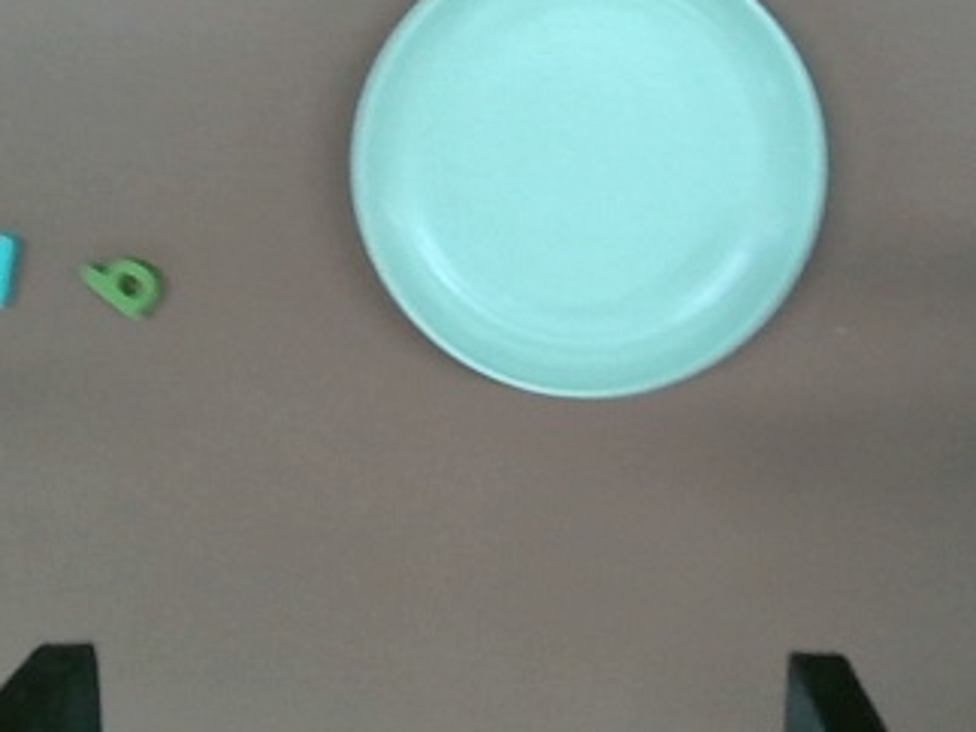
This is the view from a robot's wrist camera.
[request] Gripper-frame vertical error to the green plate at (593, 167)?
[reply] up: 56 mm
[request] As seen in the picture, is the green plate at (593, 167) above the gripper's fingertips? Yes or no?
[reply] yes
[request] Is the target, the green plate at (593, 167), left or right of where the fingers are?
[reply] right
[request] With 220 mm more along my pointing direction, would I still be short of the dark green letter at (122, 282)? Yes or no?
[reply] yes
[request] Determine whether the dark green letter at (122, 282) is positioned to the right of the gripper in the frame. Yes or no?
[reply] no
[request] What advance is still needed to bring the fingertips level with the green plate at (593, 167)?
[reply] 359 mm
